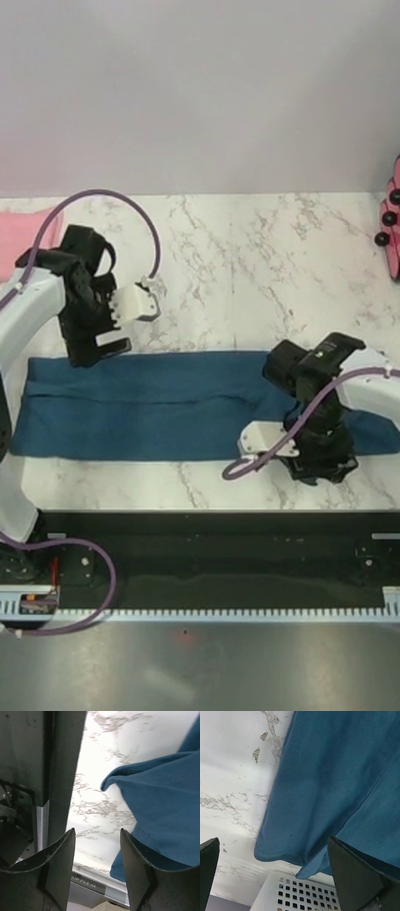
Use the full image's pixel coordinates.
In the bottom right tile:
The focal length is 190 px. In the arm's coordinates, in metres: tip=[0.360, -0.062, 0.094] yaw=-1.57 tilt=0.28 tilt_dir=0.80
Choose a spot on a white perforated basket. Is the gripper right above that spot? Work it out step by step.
White perforated basket: pixel (301, 899)
Spot straight below the gripper: (286, 793)
Offset right in the picture ≈ 0.031 m
Offset up in the picture ≈ -0.151 m
Picture right, in the arm's axes = (cos(yaw), sin(yaw)) = (cos(-1.57), sin(-1.57)) = (0.001, -1.000)
Picture up, in the arm's axes = (-sin(yaw), cos(yaw)) = (1.000, 0.001)
Move = offset right × picture right + offset up × picture up = 0.031 × (0.001, -1.000) + (-0.151) × (1.000, 0.001) = (-0.151, -0.031) m
Target = tip + move = (0.360, -0.062) + (-0.151, -0.031) = (0.209, -0.093) m
Length of the move = √((-0.151)² + (-0.031)²) = 0.154 m
Lined up (within 0.02 m)? 0.154 ≥ 0.02, so no
